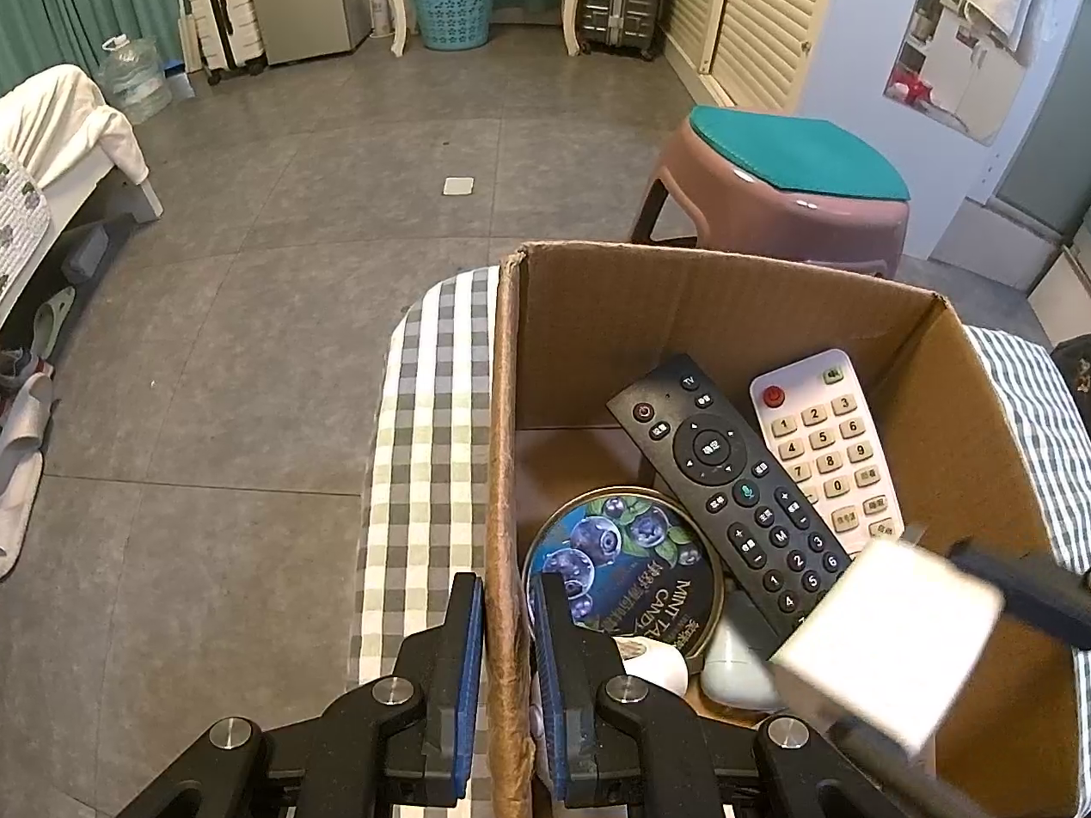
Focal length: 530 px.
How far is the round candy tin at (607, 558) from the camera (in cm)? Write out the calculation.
Real size ≈ 6.7 cm
Opposite edges: (534, 538), (722, 591)
Size in pixels = √((722 − 534)² + (591 − 538)²) = 195 px
Distance from the camera = focal length × real size ÷ size in pixels = 530 × 6.7 ÷ 195 = 18.2 cm
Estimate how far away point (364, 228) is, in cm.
111.6
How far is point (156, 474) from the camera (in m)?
0.820
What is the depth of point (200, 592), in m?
0.726
